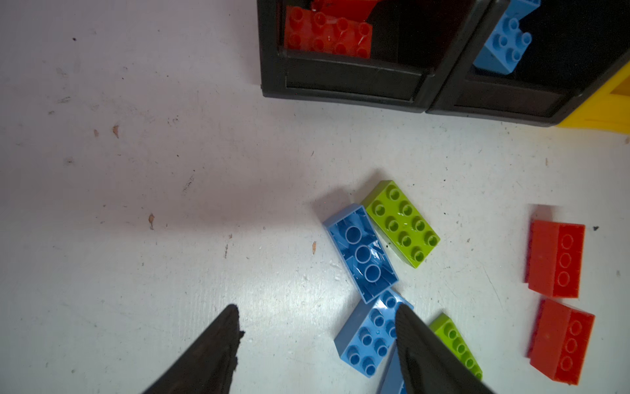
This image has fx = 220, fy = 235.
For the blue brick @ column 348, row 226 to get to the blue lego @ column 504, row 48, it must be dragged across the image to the right.
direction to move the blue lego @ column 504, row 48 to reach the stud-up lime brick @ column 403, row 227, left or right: left
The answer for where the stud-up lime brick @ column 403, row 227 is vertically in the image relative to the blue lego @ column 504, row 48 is down.
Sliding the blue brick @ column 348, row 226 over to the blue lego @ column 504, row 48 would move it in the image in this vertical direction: up.
